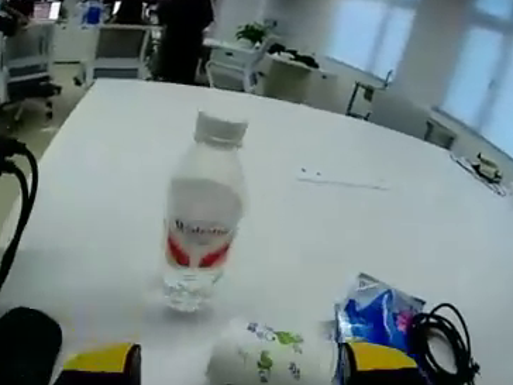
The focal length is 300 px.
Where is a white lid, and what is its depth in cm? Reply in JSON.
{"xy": [212, 130], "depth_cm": 17.2}
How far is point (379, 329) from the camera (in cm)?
24.6
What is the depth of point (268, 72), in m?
3.255
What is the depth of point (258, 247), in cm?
35.6
